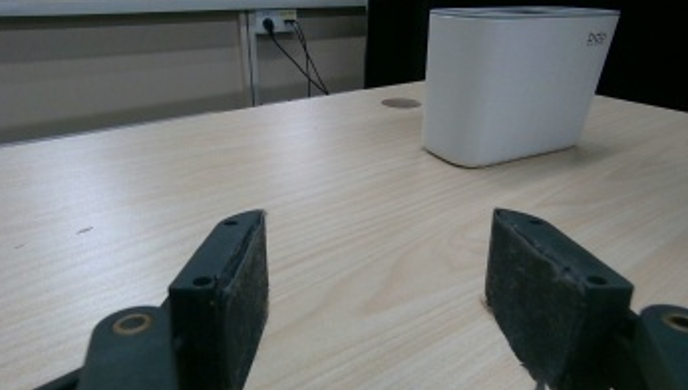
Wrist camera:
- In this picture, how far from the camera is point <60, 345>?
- around 17.2 cm
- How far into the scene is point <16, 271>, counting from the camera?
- around 21.4 cm
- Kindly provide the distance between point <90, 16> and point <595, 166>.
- around 143.2 cm
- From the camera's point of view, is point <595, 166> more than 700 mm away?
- no
